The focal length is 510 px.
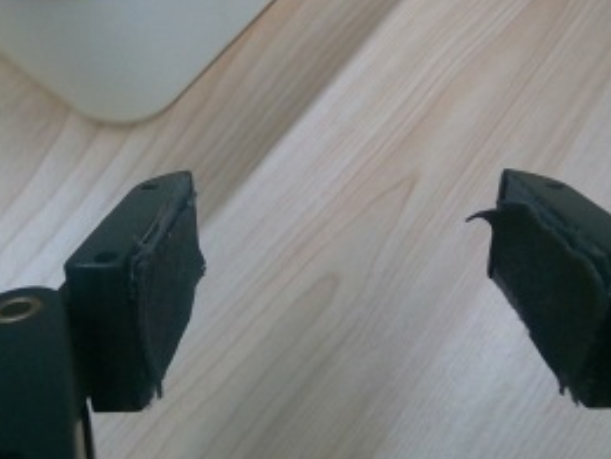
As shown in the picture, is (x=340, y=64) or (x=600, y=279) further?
(x=340, y=64)

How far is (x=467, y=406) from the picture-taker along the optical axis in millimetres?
167

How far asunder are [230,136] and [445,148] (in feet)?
0.274

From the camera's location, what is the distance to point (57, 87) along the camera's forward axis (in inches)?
6.96

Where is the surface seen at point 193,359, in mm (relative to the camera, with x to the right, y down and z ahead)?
(-37, 43, 169)

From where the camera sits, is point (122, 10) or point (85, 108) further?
point (85, 108)

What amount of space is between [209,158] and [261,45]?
2.15 inches

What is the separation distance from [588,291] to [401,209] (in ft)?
0.373

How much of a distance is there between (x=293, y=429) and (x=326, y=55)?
144 mm

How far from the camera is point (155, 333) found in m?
0.081

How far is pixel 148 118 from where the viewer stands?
0.195 m

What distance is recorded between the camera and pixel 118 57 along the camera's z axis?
0.151 meters

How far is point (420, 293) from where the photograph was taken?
0.178 metres

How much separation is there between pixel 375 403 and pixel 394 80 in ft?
0.408

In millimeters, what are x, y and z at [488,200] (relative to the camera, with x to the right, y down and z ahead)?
(69, -11, 191)

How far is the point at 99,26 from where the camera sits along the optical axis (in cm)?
13.6

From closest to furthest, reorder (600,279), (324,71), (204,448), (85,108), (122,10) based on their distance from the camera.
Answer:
(600,279), (122,10), (204,448), (85,108), (324,71)

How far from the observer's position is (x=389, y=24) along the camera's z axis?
21.4cm

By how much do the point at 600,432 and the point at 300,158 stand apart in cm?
13.8

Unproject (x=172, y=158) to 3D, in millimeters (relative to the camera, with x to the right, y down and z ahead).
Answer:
(-50, -27, 190)

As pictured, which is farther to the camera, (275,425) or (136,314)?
(275,425)

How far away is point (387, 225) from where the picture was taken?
0.186 m

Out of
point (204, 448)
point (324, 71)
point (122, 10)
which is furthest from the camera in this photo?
point (324, 71)
